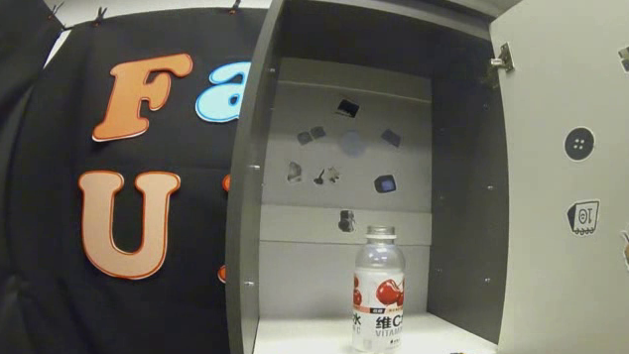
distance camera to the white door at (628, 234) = 0.171 m
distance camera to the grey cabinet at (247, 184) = 0.332 m
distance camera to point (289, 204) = 0.608 m
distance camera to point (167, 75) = 0.801 m
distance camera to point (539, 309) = 0.264 m
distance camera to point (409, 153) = 0.646 m
